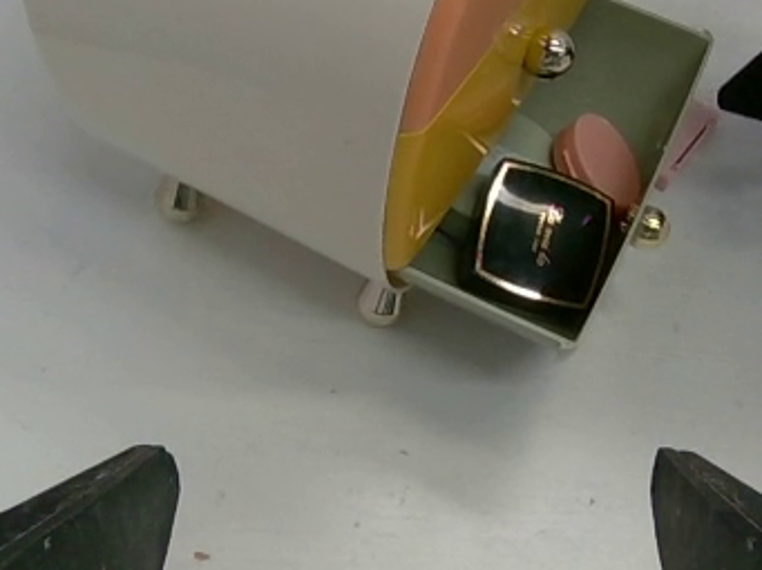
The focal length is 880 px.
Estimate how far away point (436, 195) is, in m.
0.36
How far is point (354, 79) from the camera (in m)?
0.29
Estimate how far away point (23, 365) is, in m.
0.42
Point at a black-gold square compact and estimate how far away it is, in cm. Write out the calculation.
Pixel: (539, 242)
Edge pixels: (477, 219), (606, 262)
Size in the image = sqrt((606 - 477)^2 + (262 - 219)^2) = 136 px
Real size: about 6.5 cm
Distance from the camera = focal length * real size / size in the image = 880 * 6.5 / 136 = 42.1 cm
